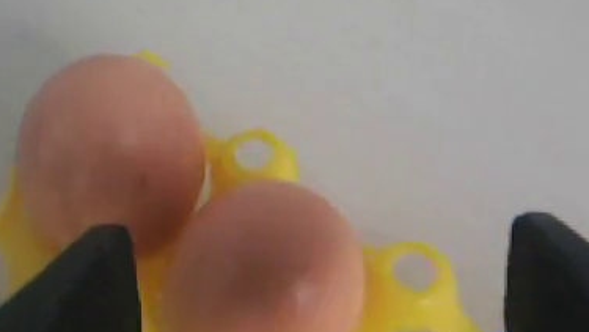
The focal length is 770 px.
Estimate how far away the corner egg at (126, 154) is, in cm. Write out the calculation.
Actual span ≈ 4.2 cm
Edge pixels: (18, 146), (204, 160)
Span in the image = sqrt((204 - 18)^2 + (160 - 146)^2) = 187 px
Depth = focal length * actual span / span in the image = 770 * 4.2 / 187 = 17.3 cm
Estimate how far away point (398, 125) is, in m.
0.247
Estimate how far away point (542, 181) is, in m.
0.236
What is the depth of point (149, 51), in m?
0.264
